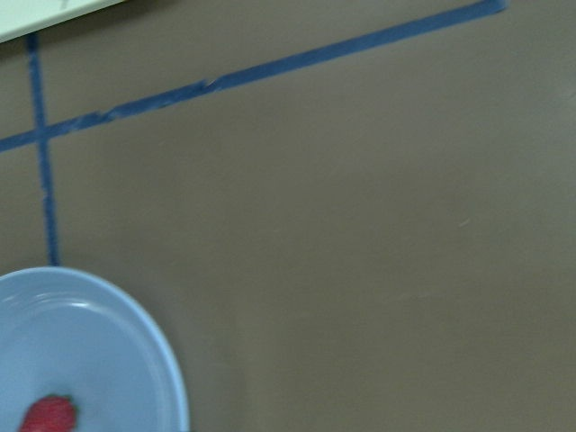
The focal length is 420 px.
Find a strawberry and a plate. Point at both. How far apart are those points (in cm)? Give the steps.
Strawberry: at (49, 418), depth ≈ 27.3 cm
Plate: at (99, 342), depth ≈ 28.3 cm
Difference in the image plane ≈ 5.5 cm
Depth difference = 28.3 - 27.3 = 1.0 cm
Total distance = √(difference in the image plane² + depth difference²) = √(5.5² + 1.0²) = 5.6 cm
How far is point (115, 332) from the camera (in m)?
0.281
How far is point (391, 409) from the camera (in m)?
0.248
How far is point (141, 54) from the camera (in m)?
0.297
